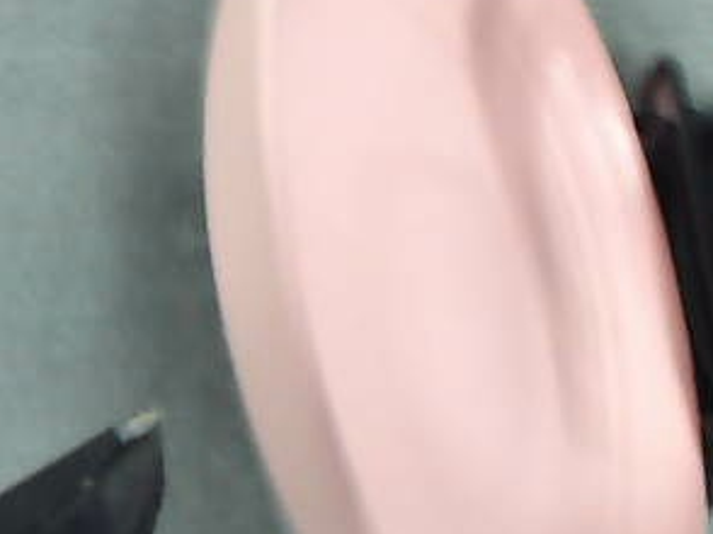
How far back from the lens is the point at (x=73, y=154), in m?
Roughly 0.34 meters.
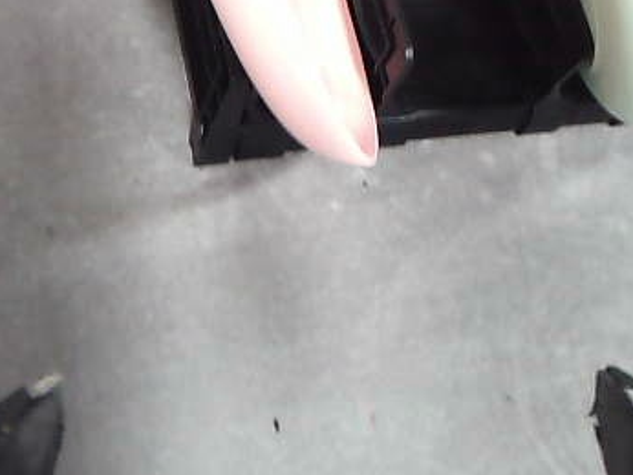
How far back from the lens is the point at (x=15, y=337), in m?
Roughly 0.33 meters.
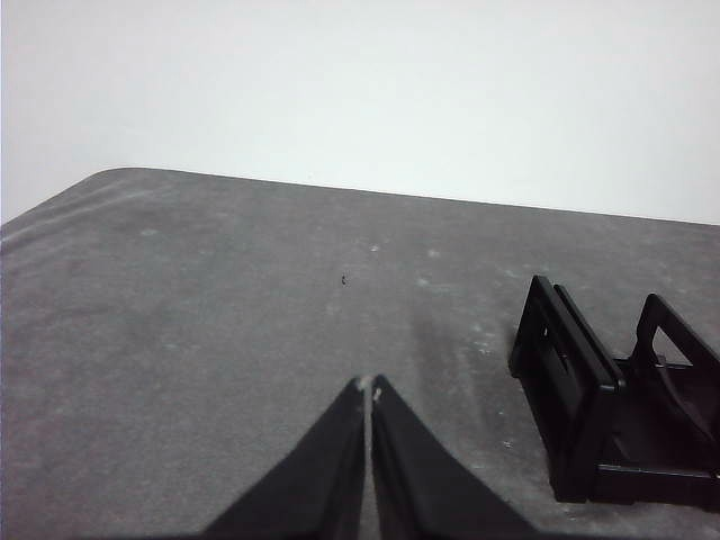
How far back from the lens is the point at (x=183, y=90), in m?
Roughly 0.67 meters.
